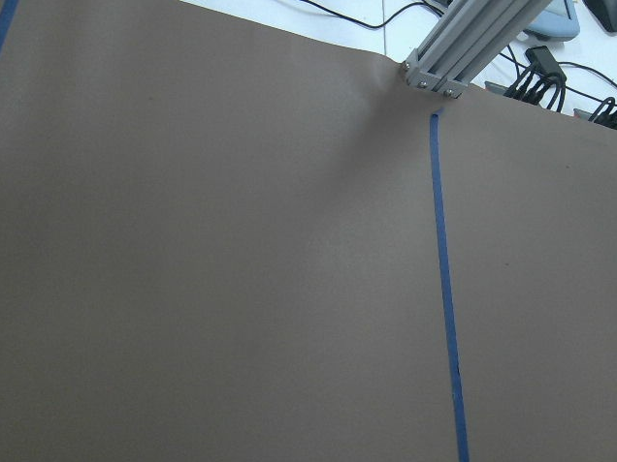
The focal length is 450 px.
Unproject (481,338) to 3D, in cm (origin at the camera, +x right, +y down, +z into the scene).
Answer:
(15.4, 9.6, 40.1)

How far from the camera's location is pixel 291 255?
0.371m

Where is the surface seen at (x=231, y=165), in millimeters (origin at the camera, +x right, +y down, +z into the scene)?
(-65, -56, 382)

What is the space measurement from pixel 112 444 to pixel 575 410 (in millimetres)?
388

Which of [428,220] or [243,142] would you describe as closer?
[243,142]

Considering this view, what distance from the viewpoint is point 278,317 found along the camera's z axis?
348mm

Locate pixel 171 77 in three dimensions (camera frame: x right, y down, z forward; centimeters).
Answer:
(-11.9, -13.3, 39.3)

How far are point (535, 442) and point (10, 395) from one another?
39.9 cm

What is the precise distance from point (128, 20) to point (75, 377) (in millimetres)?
301

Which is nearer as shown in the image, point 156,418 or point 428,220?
point 156,418

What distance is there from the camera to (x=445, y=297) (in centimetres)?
40.4

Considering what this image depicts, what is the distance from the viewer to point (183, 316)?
0.325m

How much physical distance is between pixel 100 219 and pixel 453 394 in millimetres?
309

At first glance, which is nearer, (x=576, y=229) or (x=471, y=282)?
(x=471, y=282)

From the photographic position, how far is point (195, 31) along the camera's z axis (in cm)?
41.9

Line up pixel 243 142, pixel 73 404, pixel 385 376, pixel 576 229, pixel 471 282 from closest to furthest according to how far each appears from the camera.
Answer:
pixel 73 404, pixel 385 376, pixel 243 142, pixel 471 282, pixel 576 229

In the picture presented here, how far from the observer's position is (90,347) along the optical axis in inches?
11.72

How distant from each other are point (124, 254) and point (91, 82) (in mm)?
149

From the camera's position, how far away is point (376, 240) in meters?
0.404

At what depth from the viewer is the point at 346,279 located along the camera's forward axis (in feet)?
1.244

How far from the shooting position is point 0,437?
265mm

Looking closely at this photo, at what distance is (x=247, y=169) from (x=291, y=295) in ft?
0.375

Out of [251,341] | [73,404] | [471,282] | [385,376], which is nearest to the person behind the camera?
[73,404]
